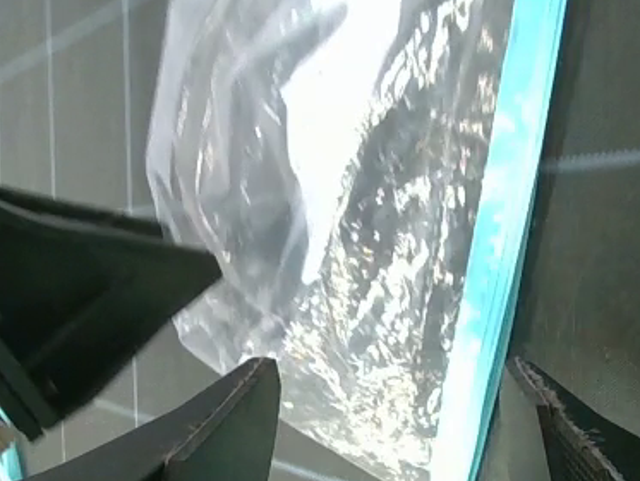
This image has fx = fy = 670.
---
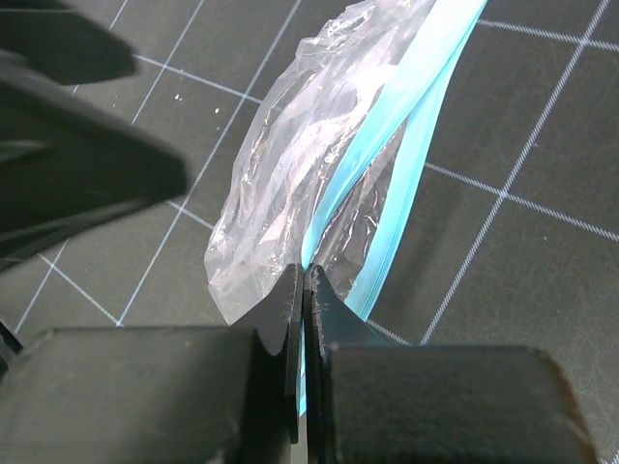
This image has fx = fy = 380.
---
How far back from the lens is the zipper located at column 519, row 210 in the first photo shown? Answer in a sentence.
The depth is 18.5 centimetres.
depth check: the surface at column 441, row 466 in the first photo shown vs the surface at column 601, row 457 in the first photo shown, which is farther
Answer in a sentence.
The surface at column 441, row 466 in the first photo shown is the farther one.
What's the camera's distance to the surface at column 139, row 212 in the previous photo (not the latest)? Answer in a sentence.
That's 36.1 centimetres.
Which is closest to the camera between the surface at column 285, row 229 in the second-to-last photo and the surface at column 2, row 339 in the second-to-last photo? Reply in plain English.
Looks like the surface at column 2, row 339 in the second-to-last photo.
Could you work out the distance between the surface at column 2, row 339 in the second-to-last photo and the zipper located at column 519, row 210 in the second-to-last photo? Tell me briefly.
Approximately 15.0 centimetres.
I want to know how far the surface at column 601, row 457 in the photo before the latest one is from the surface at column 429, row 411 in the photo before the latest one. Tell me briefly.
Best guess: 13.0 centimetres.
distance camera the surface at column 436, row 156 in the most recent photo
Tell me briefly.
24.7 centimetres from the camera.
